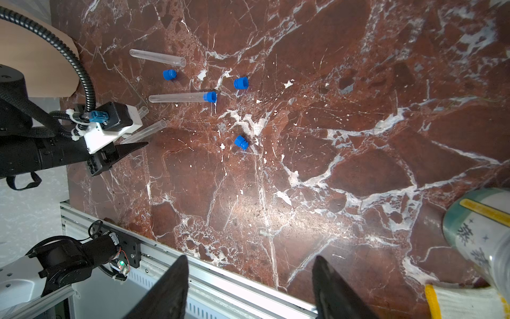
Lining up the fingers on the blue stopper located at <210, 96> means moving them 7 centimeters to the left and 4 centimeters up.
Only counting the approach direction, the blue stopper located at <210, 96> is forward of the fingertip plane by 25 centimeters.
